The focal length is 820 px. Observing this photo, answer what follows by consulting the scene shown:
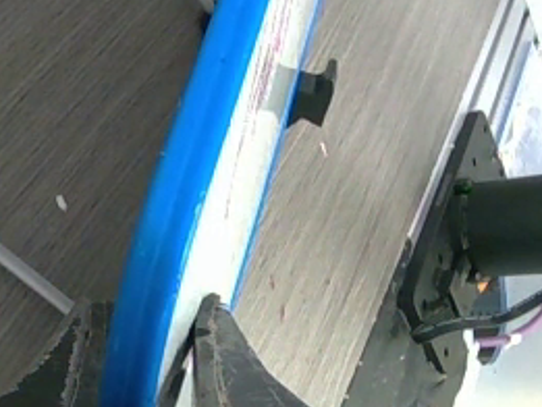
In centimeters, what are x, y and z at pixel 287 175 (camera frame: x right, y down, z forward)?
(0.7, -1.3, 39.1)

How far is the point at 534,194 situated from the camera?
20.20 inches

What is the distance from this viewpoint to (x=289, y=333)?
0.379 m

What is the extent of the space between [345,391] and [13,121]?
0.779ft

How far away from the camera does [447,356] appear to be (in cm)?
51.6

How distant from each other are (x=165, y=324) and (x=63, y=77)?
18.9cm

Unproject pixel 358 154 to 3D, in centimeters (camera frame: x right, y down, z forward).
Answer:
(4.6, -2.6, 45.6)

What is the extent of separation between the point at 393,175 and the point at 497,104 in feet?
0.699

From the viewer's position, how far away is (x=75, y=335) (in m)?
0.119

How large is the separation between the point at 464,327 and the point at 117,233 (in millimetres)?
287

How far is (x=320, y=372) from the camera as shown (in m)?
0.399

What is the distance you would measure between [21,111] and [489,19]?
50.8 centimetres

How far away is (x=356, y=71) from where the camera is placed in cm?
46.6

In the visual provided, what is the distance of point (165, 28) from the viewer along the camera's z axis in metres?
0.321

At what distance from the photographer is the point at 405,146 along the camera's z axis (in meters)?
0.513

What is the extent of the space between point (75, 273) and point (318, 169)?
0.180 m

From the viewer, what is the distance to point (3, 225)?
243mm

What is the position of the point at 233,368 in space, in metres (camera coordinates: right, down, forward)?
(-0.005, 0.022, 0.107)
